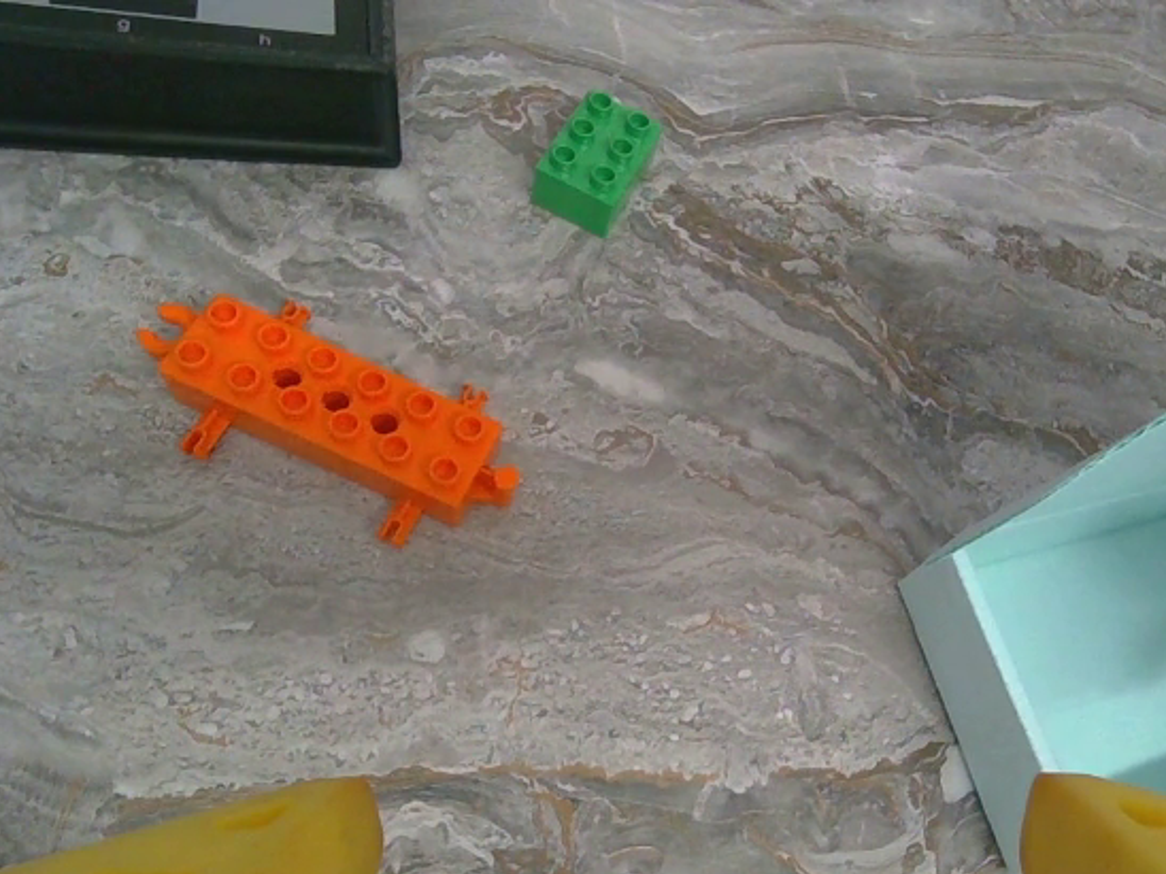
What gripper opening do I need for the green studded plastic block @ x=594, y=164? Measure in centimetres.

around 3.4 cm

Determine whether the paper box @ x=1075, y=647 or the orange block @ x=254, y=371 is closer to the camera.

the orange block

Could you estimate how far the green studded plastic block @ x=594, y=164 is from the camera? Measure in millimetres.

around 310 mm

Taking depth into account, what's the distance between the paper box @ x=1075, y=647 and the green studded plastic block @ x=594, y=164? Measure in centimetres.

around 25.2 cm

